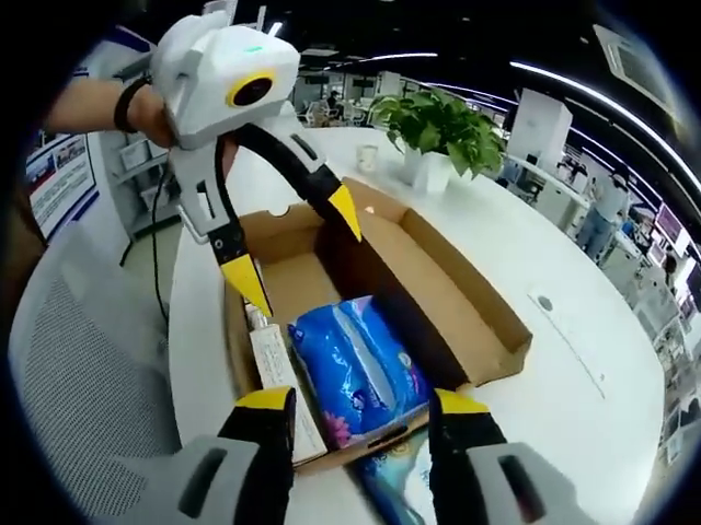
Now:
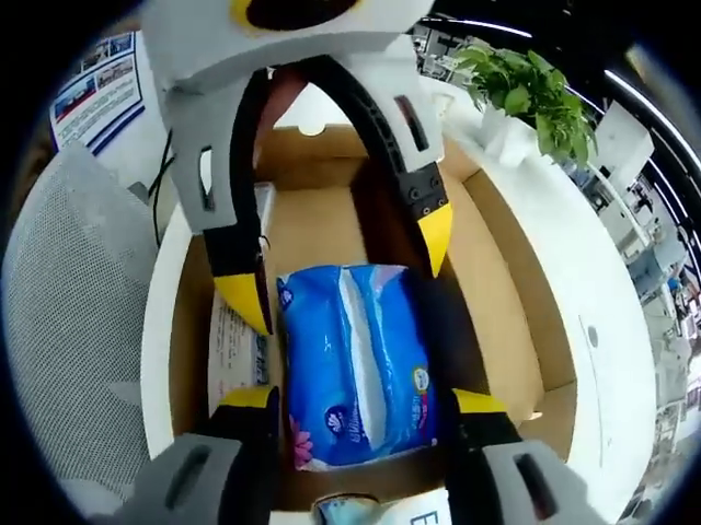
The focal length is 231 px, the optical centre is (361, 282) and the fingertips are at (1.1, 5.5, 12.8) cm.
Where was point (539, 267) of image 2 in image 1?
[475, 271]
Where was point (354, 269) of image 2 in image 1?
[339, 305]
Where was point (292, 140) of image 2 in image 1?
[266, 221]
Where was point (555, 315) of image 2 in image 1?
[499, 300]
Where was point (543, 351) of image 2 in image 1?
[497, 326]
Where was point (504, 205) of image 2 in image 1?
[434, 231]
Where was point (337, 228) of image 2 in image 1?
[317, 282]
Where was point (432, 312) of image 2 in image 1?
[398, 317]
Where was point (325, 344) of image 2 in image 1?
[336, 355]
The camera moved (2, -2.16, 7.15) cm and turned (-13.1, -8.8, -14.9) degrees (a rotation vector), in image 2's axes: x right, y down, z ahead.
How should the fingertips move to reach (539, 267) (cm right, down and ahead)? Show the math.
In image 1: (475, 271)
Lens distortion: too large to triangulate
Estimated depth ≈ 19.4 cm
Right of the camera ≈ 19.1 cm
Down from the camera ≈ -1.7 cm
Offset = (right, down, depth) - fingertips = (19.1, -1.7, 19.4) - (1.1, 5.5, 12.8) = (18.0, -7.2, 6.6) cm
Between the fingers? no
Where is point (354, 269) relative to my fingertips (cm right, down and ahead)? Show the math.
In image 1: (339, 305)
Lens distortion: small
Without the rotation = (339, 305) rotated by (13.1, 8.8, 14.9) degrees = (376, 251)
Disparity in x = 376 - 354 = 22 px
Pixels from centre = 376 - 361 = 15 px
Depth = (focal length × move right - pixels from centre × move ahead) / disparity = (231 × 2 - 15 × 7.15) / 22 = (462 - 107.25) / 22 = 354.75 / 22 = 16.1 cm
Right of the camera = (x - centre x) × depth / focal length = (354 - 361) × 16.1 / 231 = -0.5 cm
Down from the camera = (y - centre y) × depth / focal length = (269 - 282) × 16.1 / 231 = -0.9 cm
Offset = (right, down, depth) - fingertips = (-0.5, -0.9, 16.1) - (1.1, 5.5, 12.8) = (-1.6, -6.4, 3.3) cm
Between the fingers? no
